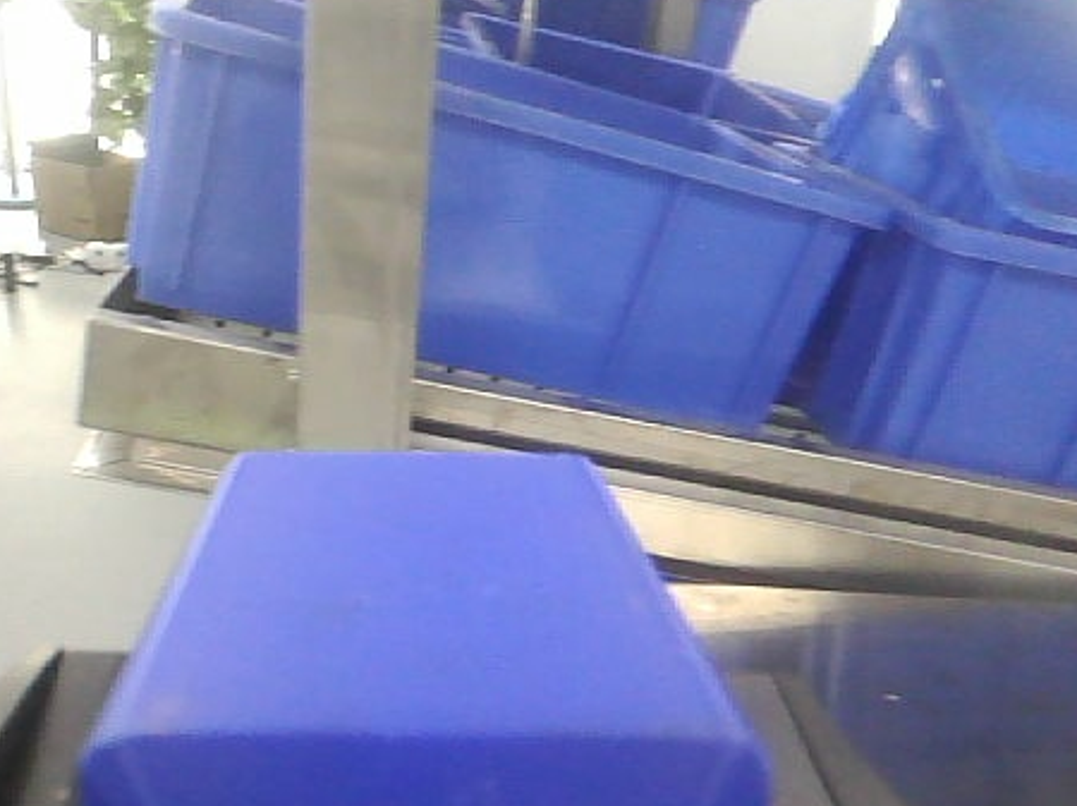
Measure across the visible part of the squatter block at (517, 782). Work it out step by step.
True span ≈ 4.3 cm
Edges: (82, 782), (767, 782)
Span in the image = 767 - 82 = 685 px
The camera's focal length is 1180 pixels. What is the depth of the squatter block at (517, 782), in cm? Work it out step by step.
Depth = focal length · true span / span in the image = 1180 · 4.3 / 685 = 7.4 cm
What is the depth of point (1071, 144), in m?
1.018
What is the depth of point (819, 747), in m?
0.101
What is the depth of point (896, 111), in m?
0.870
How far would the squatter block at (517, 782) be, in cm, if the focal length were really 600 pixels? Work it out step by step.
Depth = focal length · true span / span in the image = 600 · 4.3 / 685 = 3.8 cm
